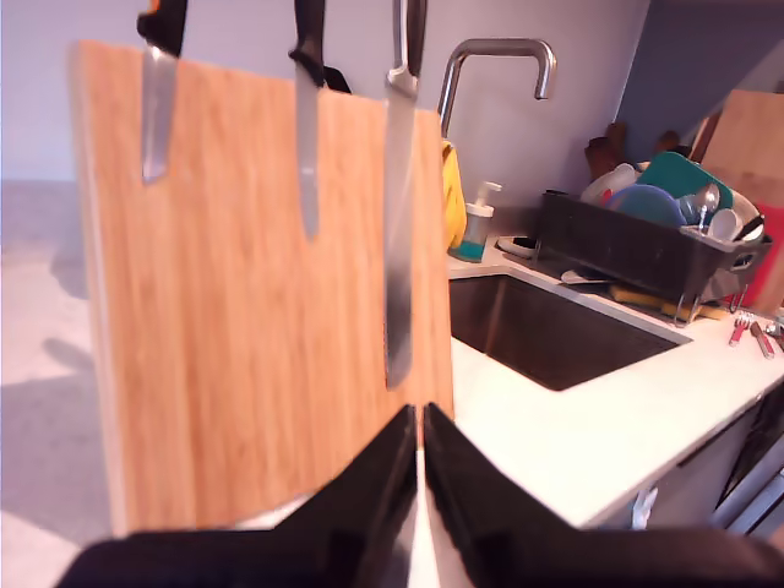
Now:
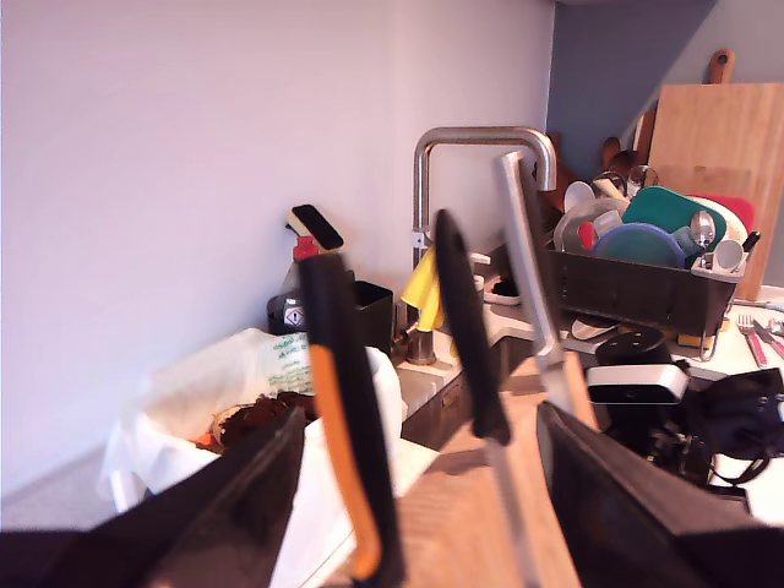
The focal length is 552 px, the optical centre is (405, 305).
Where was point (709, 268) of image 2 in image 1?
[701, 234]
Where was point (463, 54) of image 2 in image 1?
[531, 4]
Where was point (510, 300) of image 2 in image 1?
[523, 251]
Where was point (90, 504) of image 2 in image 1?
hidden
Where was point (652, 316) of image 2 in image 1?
[639, 275]
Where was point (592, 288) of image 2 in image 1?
[592, 241]
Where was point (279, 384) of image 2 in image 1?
hidden
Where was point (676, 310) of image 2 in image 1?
[662, 272]
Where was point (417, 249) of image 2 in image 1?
hidden
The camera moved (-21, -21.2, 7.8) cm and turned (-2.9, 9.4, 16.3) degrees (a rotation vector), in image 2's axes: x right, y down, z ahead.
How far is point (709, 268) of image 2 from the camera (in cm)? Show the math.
Match in image 1: (701, 234)
Lens distortion: small
Corrected for the turn = (701, 234) rotated by (2.9, -9.4, -16.3) degrees = (564, 148)
Parallax in x = 564 − 709 = -145 px
Pixels from centre = 564 − 405 = 159 px
Depth = (focal length × move right − pixels from centre × move ahead) ÷ parallax = (552 × (-21) − 159 × 7.8) ÷ (-145) = (-11592 − 1240.2) ÷ (-145) = -12832.2 ÷ (-145) = 88.5 cm
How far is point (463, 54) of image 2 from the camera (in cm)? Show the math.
Match in image 1: (531, 4)
Lens distortion: small
Corrected for the turn = (531, 4) rotated by (2.9, -9.4, -16.3) degrees = (347, -41)
Parallax in x = 347 − 463 = -116 px
Pixels from centre = 347 − 405 = -58 px
Depth = (focal length × move right − pixels from centre × move ahead) ÷ parallax = (552 × (-21) − (-58) × 7.8) ÷ (-116) = (-11592 − (-452.4)) ÷ (-116) = -11139.6 ÷ (-116) = 96.0 cm
